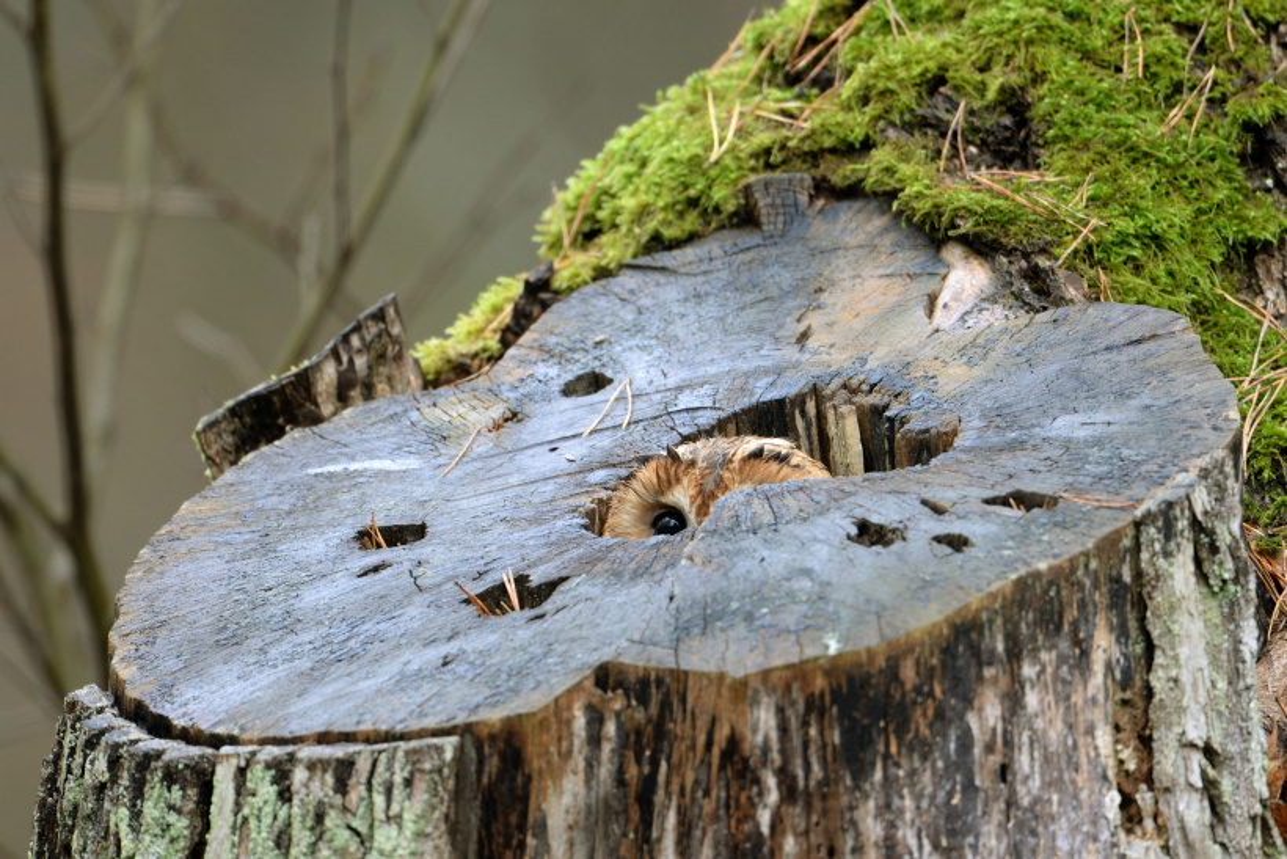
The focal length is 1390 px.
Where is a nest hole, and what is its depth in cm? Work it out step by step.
Pixel: (834, 431)
Edges: (583, 509), (959, 418)
Size in the image = sqrt((959 - 583)^2 + (509 - 418)^2) = 387 px
Physical size: about 18.0 cm
Distance from the camera = focal length * physical size / size in the image = 1390 * 18.0 / 387 = 64.7 cm
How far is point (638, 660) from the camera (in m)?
0.484
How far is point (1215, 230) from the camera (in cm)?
77.5
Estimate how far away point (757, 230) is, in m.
0.824
